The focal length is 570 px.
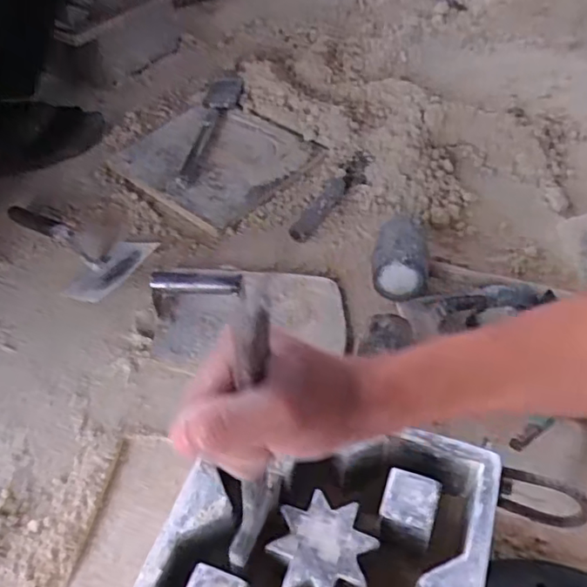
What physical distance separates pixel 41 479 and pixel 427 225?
584mm

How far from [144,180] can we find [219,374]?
65.4 cm

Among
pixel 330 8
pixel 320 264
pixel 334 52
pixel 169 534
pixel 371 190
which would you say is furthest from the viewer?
pixel 330 8

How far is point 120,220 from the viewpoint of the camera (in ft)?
2.70

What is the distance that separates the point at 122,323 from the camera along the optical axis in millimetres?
711

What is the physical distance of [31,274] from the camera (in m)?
0.76

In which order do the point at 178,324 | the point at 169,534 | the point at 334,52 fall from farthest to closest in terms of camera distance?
1. the point at 334,52
2. the point at 178,324
3. the point at 169,534

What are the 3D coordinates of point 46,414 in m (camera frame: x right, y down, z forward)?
(-0.273, 0.133, 0.634)

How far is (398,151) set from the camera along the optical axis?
0.88 metres

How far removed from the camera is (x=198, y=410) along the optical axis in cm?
25.6

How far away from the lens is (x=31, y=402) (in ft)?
2.11

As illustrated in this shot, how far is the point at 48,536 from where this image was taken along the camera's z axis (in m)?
0.55

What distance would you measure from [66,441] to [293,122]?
1.982ft

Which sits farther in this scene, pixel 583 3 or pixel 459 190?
pixel 583 3

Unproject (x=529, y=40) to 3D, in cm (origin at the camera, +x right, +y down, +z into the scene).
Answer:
(47.7, -51.3, 116.4)

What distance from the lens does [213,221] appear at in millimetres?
806

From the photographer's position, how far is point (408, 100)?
0.97 meters

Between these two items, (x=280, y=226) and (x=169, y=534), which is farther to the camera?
(x=280, y=226)

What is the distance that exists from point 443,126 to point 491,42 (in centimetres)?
39.2

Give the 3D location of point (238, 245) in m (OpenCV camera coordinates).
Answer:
(-0.076, -0.066, 0.787)

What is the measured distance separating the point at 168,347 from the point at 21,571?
10.39 inches

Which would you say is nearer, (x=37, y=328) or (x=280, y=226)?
(x=37, y=328)

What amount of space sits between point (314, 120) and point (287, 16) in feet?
1.36
